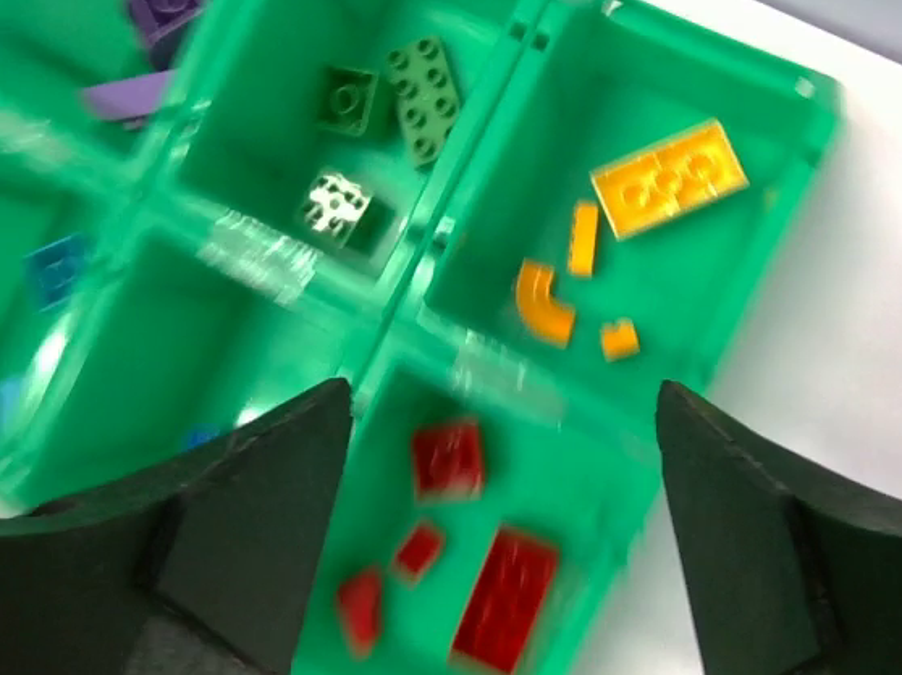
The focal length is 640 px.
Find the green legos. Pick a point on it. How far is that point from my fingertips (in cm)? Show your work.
Where the fingertips would meet: pixel (500, 395), depth ≈ 14.9 cm
Green legos: pixel (422, 86), depth ≈ 32.1 cm
Ahead = object depth − fingertip depth = 32.1 − 14.9 = 17.2 cm
Right of the fingertips ≈ -4.6 cm
Down from the fingertips ≈ -13.5 cm
Total distance = √(ahead² + right² + down²) = √(17.2² + (-4.6)² + (-13.5)²) = 22.3 cm
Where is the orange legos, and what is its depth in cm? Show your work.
Pixel: (671, 178)
Edges: (603, 209), (732, 152)
Size in the image = √((732 − 603)² + (209 − 152)²) = 141 px
True size ≈ 6.4 cm
Depth = focal length × true size ÷ size in the image = 640 × 6.4 ÷ 141 = 29.0 cm
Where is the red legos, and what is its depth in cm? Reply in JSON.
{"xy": [503, 595], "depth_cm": 29.1}
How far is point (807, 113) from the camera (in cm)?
26.7
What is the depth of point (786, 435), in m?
0.303
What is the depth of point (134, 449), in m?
0.317
